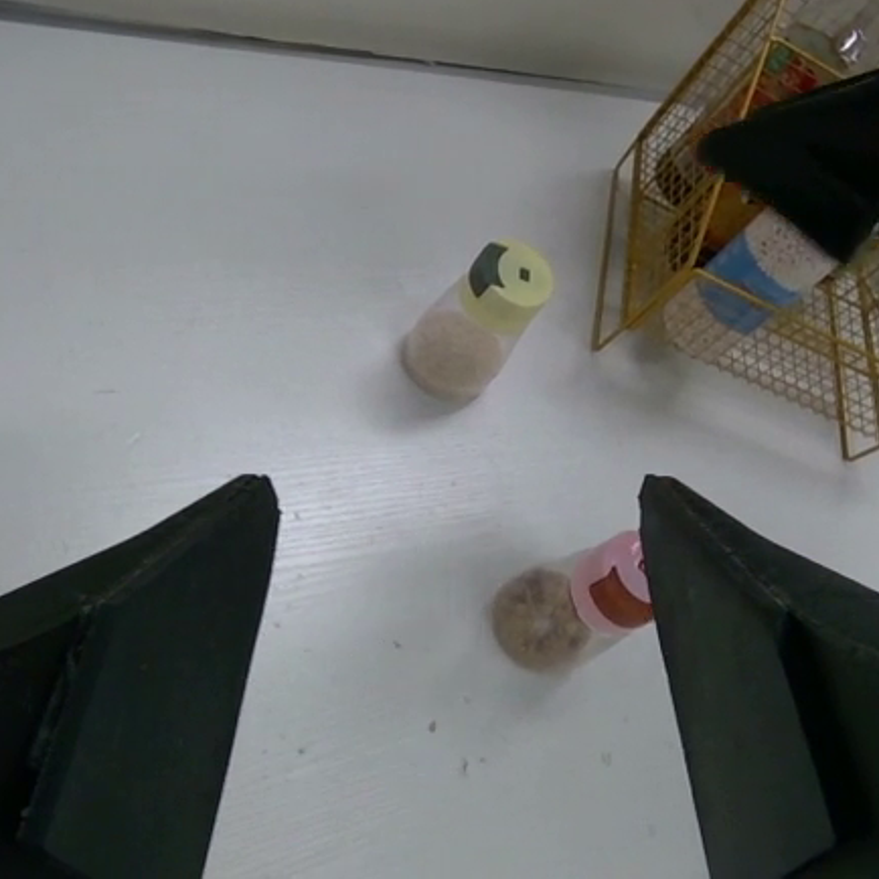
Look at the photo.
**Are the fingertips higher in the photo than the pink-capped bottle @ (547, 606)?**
Yes

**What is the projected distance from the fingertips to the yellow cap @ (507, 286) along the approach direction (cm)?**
24.6 centimetres

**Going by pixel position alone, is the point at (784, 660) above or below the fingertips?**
Below

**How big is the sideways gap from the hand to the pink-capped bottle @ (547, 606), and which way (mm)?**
Right 42 millimetres

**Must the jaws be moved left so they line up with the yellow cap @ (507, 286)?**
No

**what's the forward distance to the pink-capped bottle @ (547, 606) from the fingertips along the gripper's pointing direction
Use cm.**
12.0 centimetres

